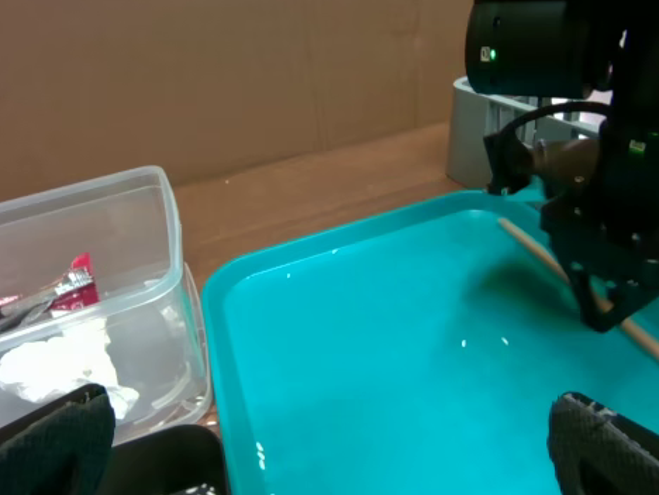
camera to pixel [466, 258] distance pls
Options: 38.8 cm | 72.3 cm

38.8 cm

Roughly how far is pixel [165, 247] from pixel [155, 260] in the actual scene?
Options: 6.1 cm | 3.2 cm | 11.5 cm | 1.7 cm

1.7 cm

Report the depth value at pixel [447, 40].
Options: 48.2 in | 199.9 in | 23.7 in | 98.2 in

23.7 in

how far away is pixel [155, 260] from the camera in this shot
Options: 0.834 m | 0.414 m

0.414 m

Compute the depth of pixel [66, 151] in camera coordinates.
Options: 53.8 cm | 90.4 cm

53.8 cm

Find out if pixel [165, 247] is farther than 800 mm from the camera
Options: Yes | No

No

